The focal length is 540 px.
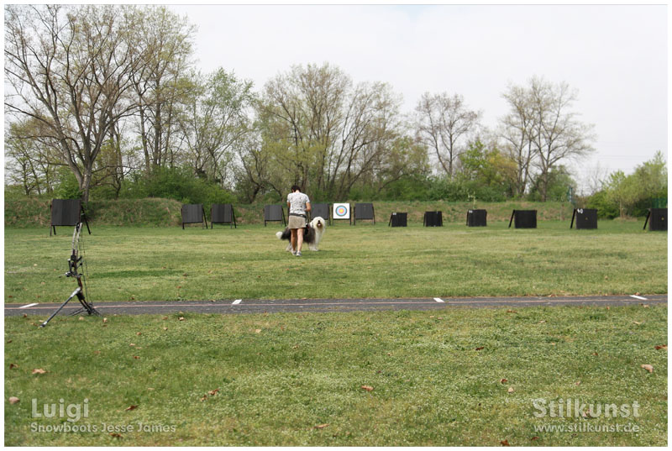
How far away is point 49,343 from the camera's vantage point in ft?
15.3

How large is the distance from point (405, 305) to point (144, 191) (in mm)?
34699

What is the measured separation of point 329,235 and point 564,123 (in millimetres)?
43791

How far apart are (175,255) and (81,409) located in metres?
10.3

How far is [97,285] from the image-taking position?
8414 mm

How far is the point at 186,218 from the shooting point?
1260 inches

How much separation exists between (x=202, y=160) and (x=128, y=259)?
37.6 metres

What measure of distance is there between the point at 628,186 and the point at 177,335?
4612cm

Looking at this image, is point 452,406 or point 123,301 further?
point 123,301

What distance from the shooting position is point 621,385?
12.0ft

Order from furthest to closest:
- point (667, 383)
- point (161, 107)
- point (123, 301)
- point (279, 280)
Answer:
point (161, 107)
point (279, 280)
point (123, 301)
point (667, 383)

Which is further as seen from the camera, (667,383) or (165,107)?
(165,107)

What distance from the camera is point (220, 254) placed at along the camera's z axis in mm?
13547

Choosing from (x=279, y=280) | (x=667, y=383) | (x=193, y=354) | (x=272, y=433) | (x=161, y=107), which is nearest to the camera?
(x=272, y=433)

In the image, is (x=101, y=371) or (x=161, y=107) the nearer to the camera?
(x=101, y=371)

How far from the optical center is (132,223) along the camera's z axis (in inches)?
1299

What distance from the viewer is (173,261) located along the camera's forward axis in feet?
39.1

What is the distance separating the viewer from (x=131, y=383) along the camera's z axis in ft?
12.2

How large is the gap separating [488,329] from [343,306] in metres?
1.99

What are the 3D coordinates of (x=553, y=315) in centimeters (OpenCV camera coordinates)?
(239, 99, 598)

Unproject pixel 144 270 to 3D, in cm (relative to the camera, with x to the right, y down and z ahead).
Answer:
(-364, 85, 1038)

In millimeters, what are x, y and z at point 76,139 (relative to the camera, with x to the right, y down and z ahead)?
(-16350, -5406, 34375)

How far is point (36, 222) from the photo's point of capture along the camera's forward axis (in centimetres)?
3120
